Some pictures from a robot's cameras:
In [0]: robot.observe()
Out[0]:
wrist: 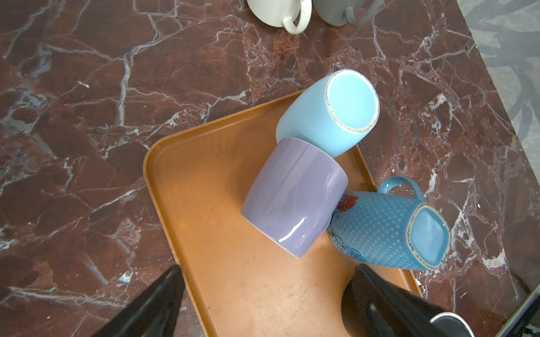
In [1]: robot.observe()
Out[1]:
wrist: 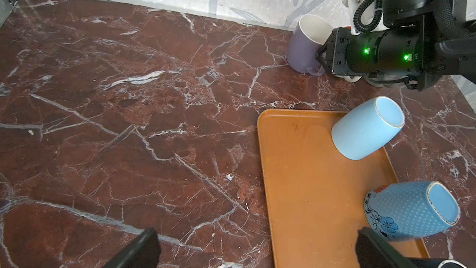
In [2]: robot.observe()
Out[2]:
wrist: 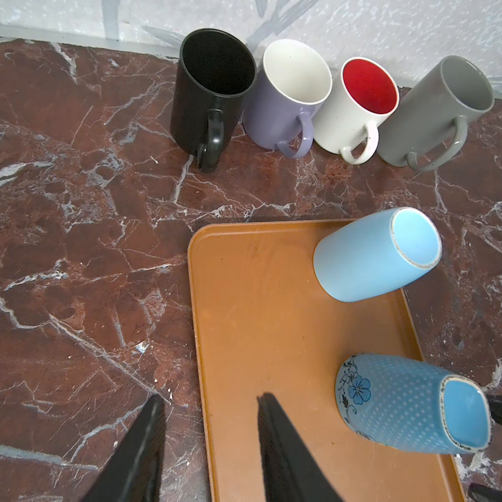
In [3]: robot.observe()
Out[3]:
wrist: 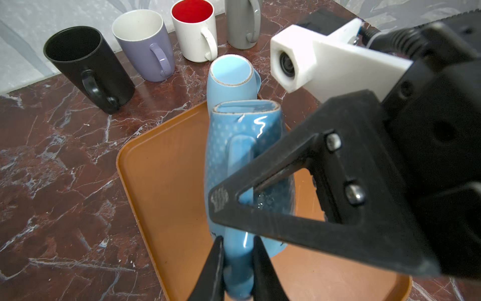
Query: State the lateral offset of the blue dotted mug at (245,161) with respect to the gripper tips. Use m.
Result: Roughly 0.004 meters right for the blue dotted mug at (245,161).
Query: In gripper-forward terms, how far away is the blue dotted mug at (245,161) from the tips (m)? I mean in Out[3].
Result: Around 0.013 meters forward.
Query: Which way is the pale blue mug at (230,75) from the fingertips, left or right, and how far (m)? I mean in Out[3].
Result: 0.009 meters left, approximately.
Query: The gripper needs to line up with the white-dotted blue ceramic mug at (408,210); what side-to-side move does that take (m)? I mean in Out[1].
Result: Estimate: 0.216 meters right.
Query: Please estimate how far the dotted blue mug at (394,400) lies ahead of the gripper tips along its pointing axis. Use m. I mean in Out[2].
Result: 0.104 meters or so.
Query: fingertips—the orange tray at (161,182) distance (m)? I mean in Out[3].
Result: 0.208 meters, roughly.
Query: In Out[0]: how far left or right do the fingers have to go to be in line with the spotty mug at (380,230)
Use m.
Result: About 0.110 meters right.
